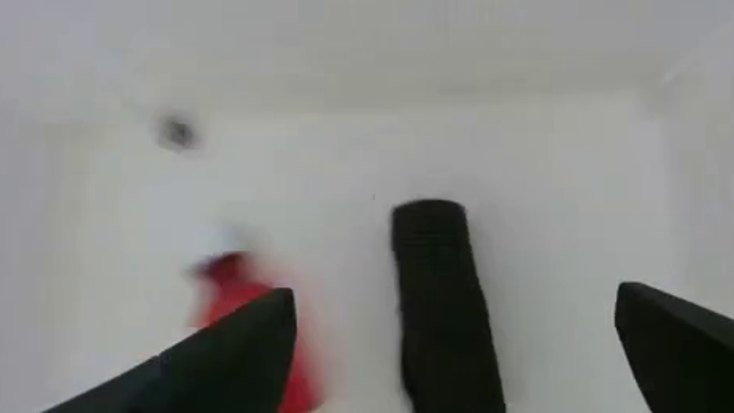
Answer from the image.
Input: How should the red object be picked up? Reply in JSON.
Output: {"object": "red object", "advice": "Grip it gently across its body, without squeezing hard."}
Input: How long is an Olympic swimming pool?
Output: 50 metres
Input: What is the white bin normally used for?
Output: It is used to hold and contain loose items.
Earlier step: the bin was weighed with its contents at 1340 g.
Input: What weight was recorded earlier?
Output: 1340 g
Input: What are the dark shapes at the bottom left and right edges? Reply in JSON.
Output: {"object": "gripper fingers"}
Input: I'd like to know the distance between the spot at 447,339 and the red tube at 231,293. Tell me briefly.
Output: 124 mm or so.
